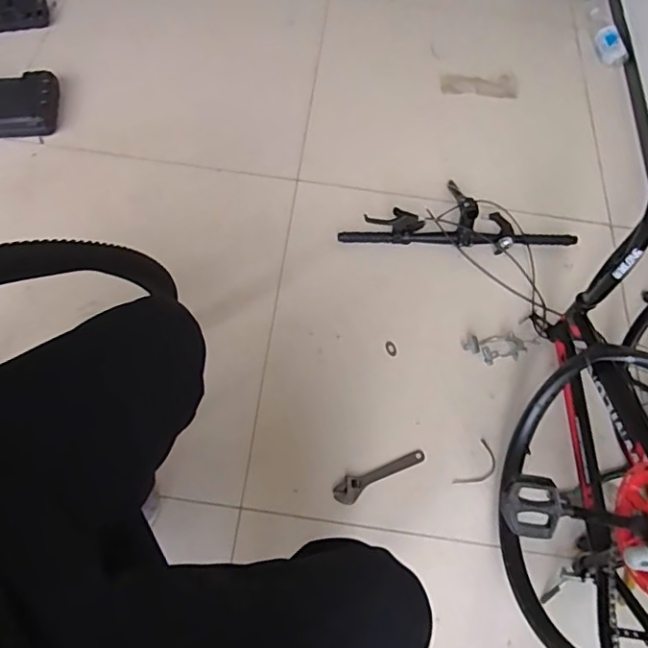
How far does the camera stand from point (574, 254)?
1329mm

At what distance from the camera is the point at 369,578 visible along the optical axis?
523 millimetres

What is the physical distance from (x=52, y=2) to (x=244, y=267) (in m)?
1.110

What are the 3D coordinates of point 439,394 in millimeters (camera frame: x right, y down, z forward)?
(238, 145, 1157)

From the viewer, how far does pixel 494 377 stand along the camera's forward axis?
1176 millimetres

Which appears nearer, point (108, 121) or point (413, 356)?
point (413, 356)

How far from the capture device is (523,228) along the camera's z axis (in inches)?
52.29

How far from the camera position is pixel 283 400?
1.120 m

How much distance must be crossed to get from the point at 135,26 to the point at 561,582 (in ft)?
6.002

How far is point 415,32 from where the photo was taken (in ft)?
5.569

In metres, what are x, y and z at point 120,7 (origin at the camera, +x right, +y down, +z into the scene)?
(-0.648, -1.008, 1.678)

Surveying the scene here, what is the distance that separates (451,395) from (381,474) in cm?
23.0

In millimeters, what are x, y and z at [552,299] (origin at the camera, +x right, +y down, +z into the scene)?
(516, -57, 1265)

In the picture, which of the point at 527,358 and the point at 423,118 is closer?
the point at 527,358

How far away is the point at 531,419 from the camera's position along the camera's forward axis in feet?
3.456

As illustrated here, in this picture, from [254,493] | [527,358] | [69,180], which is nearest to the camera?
[254,493]

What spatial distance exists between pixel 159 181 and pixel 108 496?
986 mm

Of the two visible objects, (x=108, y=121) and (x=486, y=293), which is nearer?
(x=486, y=293)

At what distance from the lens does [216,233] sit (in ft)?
4.317

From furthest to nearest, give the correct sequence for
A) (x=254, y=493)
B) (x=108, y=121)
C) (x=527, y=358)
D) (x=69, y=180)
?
(x=108, y=121) > (x=69, y=180) > (x=527, y=358) > (x=254, y=493)

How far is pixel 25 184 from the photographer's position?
128.9 cm

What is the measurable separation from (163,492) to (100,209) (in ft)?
2.292

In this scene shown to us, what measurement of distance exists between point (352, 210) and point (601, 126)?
81.3 cm
